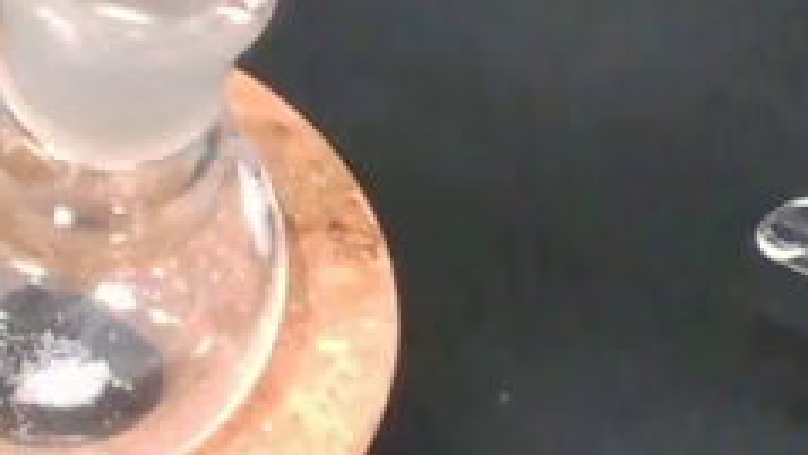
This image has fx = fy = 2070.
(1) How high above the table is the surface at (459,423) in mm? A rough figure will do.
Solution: 0 millimetres
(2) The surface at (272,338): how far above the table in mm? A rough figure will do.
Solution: 31 millimetres
